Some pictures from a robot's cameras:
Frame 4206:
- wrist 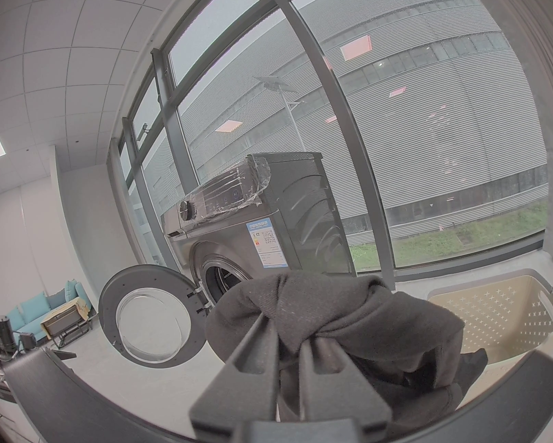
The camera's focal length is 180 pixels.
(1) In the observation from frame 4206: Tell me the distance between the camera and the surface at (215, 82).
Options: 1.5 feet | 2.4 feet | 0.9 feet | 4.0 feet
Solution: 4.0 feet
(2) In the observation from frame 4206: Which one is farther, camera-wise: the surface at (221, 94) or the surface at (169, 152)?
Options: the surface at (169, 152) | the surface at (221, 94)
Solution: the surface at (169, 152)
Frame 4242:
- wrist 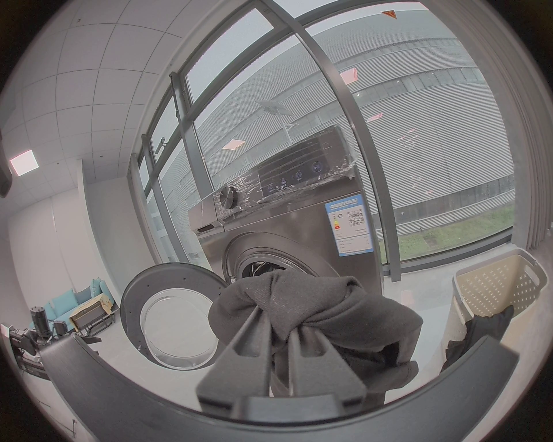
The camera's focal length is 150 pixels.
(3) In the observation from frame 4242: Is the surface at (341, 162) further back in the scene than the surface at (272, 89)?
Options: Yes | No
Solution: No
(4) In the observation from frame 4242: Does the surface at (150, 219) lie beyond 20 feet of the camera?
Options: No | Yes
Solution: No
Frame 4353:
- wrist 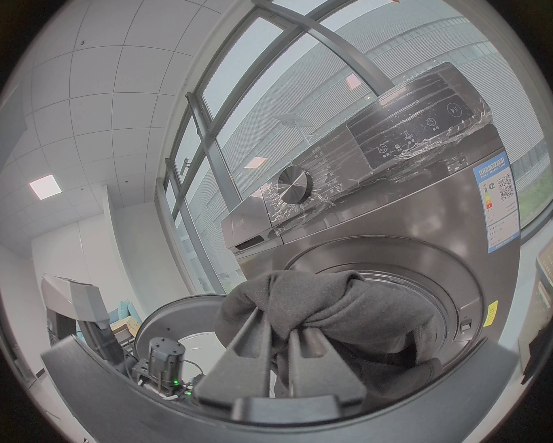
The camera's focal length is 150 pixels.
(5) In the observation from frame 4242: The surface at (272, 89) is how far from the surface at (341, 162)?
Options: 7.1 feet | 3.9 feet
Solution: 3.9 feet
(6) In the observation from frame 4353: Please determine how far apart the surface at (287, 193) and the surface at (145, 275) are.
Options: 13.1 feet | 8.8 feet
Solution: 13.1 feet
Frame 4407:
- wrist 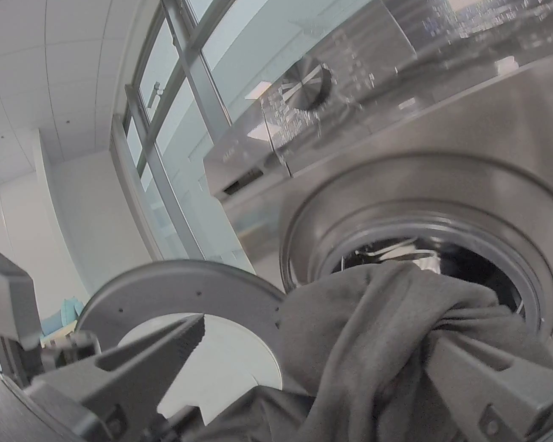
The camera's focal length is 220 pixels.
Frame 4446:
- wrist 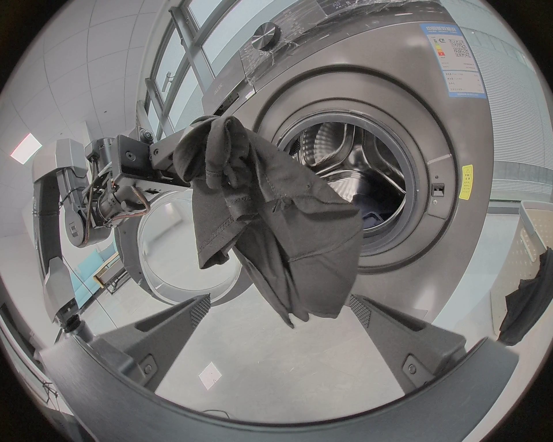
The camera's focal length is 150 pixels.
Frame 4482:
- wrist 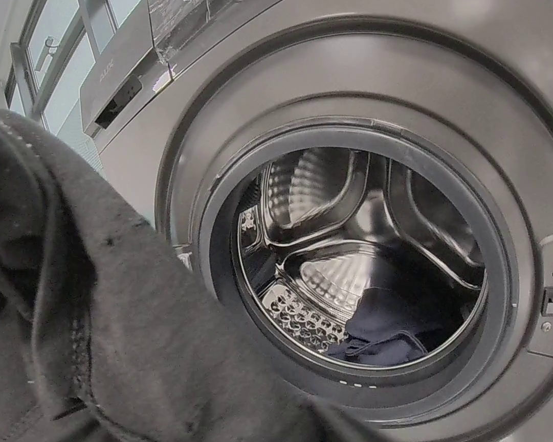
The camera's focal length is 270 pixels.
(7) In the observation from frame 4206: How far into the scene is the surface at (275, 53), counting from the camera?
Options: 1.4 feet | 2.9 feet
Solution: 2.9 feet
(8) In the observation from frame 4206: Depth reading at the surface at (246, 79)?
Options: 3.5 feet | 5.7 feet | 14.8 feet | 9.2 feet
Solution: 3.5 feet
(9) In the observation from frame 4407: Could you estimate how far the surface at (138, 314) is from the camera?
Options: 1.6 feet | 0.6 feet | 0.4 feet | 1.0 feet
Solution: 1.0 feet
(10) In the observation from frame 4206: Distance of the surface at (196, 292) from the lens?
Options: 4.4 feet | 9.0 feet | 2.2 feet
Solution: 2.2 feet
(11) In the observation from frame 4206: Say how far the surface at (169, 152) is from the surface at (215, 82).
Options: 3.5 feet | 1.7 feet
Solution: 3.5 feet
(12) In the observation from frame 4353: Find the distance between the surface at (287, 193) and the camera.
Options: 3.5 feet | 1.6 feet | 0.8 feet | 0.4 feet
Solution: 0.8 feet
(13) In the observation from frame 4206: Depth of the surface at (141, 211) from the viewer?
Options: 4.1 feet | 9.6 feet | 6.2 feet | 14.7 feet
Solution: 9.6 feet
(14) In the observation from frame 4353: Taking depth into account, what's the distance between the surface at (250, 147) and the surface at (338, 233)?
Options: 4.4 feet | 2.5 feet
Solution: 4.4 feet
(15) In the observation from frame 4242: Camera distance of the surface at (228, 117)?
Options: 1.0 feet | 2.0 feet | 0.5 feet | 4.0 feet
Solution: 4.0 feet
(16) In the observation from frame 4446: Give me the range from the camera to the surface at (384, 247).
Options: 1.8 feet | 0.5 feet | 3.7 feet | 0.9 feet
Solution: 0.9 feet
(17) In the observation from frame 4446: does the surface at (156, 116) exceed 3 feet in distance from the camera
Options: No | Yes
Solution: Yes
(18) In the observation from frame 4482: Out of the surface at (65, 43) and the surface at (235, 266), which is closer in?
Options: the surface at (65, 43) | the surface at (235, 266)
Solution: the surface at (235, 266)
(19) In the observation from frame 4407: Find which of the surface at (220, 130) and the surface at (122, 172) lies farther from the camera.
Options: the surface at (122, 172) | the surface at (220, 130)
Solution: the surface at (122, 172)
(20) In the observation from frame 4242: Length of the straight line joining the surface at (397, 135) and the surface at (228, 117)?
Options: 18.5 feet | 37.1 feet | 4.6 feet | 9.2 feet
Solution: 4.6 feet
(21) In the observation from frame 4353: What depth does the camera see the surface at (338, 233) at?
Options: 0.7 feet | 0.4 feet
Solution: 0.7 feet
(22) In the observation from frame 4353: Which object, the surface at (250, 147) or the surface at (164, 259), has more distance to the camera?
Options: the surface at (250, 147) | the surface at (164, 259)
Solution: the surface at (164, 259)
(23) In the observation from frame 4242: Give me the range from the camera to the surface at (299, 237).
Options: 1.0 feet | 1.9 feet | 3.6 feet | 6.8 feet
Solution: 1.0 feet
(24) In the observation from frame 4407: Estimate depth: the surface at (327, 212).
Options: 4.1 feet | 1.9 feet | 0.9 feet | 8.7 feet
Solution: 0.9 feet
